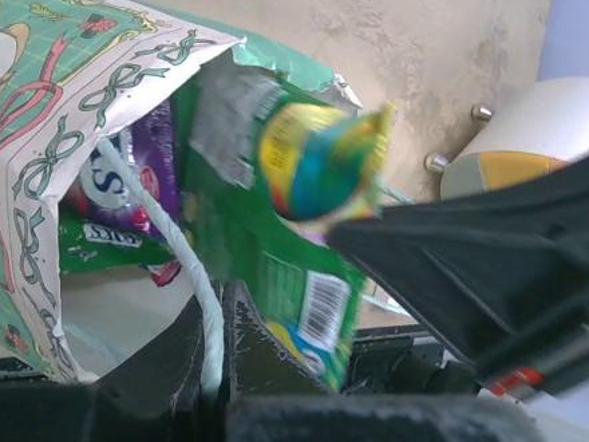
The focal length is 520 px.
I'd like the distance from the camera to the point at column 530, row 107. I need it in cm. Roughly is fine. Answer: Somewhere near 67 cm.
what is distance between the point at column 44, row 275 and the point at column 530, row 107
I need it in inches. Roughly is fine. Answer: Close to 25 in.
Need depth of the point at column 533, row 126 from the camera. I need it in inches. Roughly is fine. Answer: Roughly 25 in.
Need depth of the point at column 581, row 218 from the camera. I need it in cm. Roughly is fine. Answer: Depth: 19 cm.
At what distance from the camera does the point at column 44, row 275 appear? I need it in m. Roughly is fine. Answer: About 0.16 m.
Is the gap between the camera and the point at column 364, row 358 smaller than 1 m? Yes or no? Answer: yes
